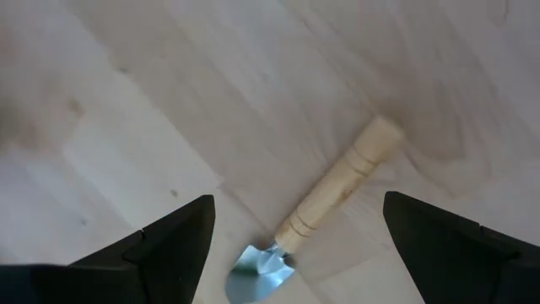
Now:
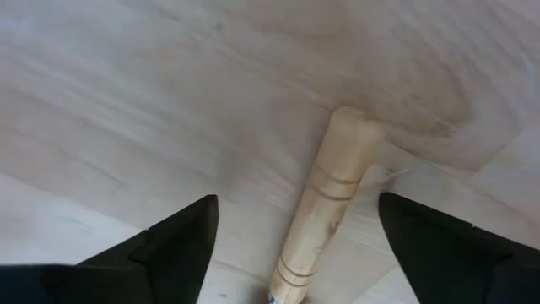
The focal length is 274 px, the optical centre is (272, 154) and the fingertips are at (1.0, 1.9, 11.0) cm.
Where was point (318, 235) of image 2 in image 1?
[334, 196]
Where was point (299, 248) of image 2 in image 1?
[316, 203]
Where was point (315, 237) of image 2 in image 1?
[331, 197]
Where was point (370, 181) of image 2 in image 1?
[381, 177]
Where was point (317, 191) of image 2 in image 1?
[347, 162]
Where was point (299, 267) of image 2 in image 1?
[308, 218]
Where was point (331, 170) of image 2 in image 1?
[362, 151]
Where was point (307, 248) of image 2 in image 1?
[321, 205]
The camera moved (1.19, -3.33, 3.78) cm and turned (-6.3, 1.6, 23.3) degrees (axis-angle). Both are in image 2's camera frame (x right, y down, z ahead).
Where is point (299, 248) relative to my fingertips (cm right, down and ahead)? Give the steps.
Same point in image 1: (316, 203)
Lens distortion: small
Without the rotation = (316, 203) rotated by (6.3, -1.6, -23.3) degrees = (318, 154)
Disparity in y = 154 − 248 = -94 px
Pixels from centre = 154 − 154 = 0 px
Depth = (focal length × move down − pixels from centre × move ahead) / disparity = (274 × (-3.33) − 0 × 3.78) / (-94) = (-912.42 − 0) / (-94) = -912.42 / (-94) = 9.7 cm
Right of the camera = (x − centre x) × depth / focal length = (299 − 272) × 9.7 / 274 = 1.0 cm
Down from the camera = (y − centre y) × depth / focal length = (248 − 154) × 9.7 / 274 = 3.3 cm
From the fingertips = (right, down, depth) − fingertips = (1.0, 3.3, 9.7) − (1.0, 1.9, 11.0) = (0.0, 1.4, -1.3) cm
Would closing now pinch that exact spot? yes
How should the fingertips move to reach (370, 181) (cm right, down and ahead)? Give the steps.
Same point in image 1: (381, 177)
Lens distortion: small
Without the rotation = (381, 177) rotated by (6.3, -1.6, -23.3) degrees = (367, 104)
Disparity in y = 104 − 181 = -77 px
Pixels from centre = 104 − 154 = -50 px
Depth = (focal length × move down − pixels from centre × move ahead) / disparity = (274 × (-3.33) − (-50) × 3.78) / (-77) = (-912.42 − (-189)) / (-77) = -723.42 / (-77) = 9.4 cm
Right of the camera = (x − centre x) × depth / focal length = (370 − 272) × 9.4 / 274 = 3.4 cm
Down from the camera = (y − centre y) × depth / focal length = (181 − 154) × 9.4 / 274 = 0.9 cm
From the fingertips = (right, down, depth) − fingertips = (3.4, 0.9, 9.4) − (1.0, 1.9, 11.0) = (2.4, -1.0, -1.6) cm
Would closing now pinch that exact spot? maybe
